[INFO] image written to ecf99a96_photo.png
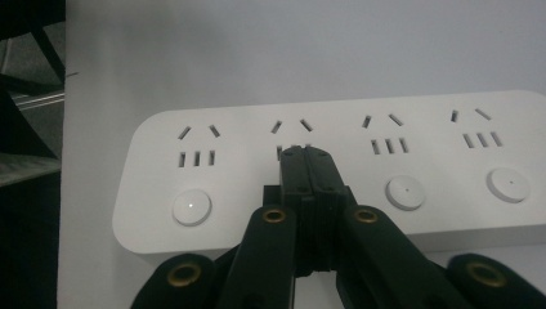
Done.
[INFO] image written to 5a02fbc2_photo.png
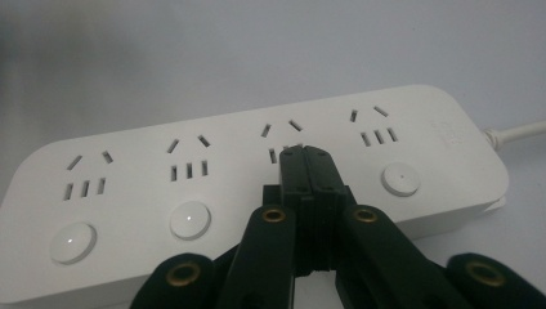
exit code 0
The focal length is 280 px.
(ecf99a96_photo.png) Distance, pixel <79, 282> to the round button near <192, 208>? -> 6.9 cm
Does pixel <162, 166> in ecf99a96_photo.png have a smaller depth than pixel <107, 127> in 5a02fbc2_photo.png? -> yes
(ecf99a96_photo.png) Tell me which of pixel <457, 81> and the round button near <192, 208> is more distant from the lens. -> pixel <457, 81>
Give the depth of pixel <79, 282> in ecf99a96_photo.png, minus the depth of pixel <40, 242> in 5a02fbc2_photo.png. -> 2.3 cm
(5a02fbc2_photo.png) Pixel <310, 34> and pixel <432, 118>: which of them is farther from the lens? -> pixel <310, 34>
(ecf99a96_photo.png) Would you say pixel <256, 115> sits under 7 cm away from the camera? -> no
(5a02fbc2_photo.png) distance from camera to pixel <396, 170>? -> 11.4 cm
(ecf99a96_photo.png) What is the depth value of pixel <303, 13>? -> 23.2 cm
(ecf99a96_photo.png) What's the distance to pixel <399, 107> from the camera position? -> 13.6 cm
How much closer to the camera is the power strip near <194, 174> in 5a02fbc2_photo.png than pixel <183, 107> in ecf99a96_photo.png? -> 6.1 cm
